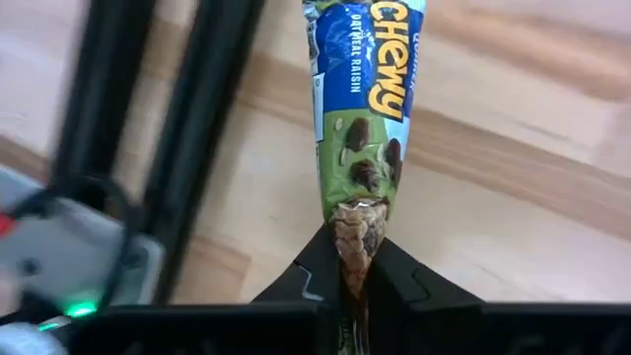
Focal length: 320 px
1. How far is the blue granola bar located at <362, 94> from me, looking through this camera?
7.9 centimetres
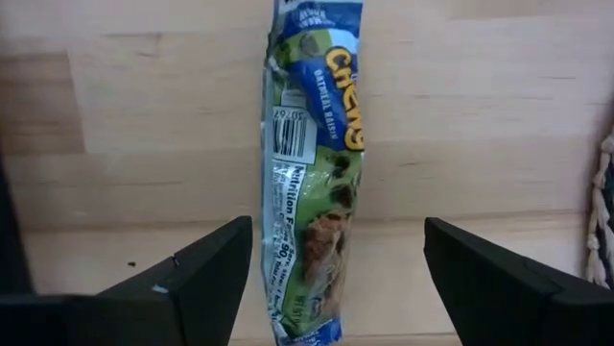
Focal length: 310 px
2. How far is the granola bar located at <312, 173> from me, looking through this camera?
10.5 centimetres
